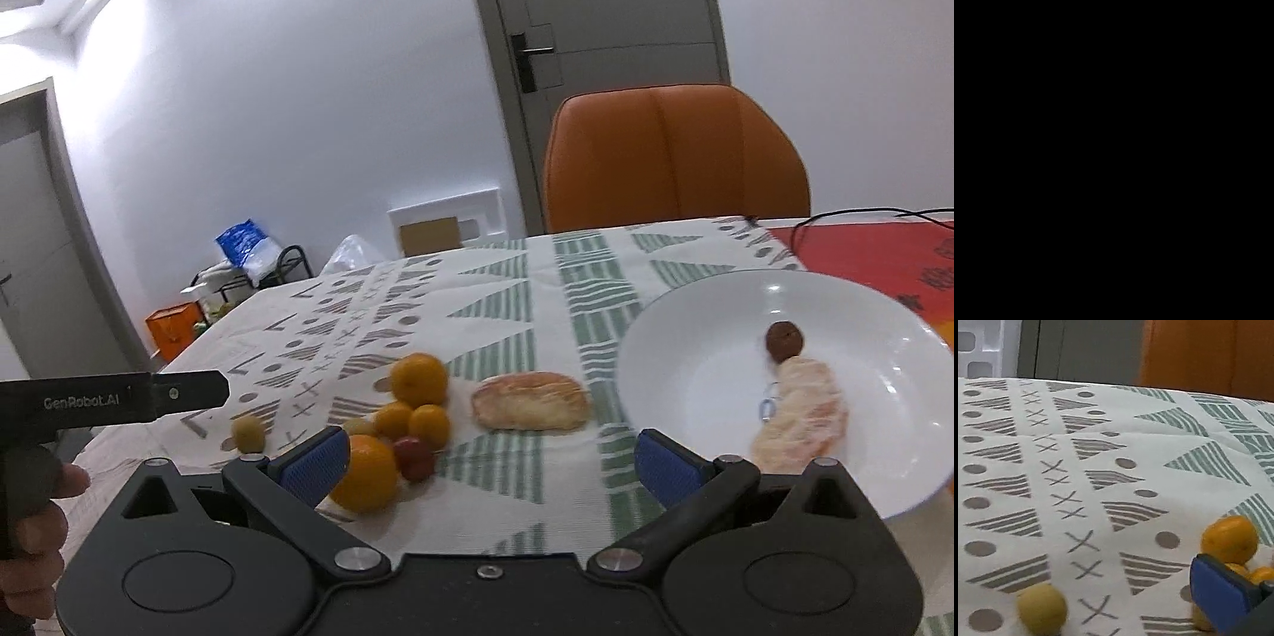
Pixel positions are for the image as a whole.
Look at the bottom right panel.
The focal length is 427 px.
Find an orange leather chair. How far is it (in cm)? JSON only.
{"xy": [1237, 336], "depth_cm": 77.1}
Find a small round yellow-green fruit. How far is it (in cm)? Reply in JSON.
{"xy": [1042, 609], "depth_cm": 20.4}
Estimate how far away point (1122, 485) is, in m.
0.32
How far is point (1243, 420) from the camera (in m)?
0.47
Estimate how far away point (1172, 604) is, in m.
0.24
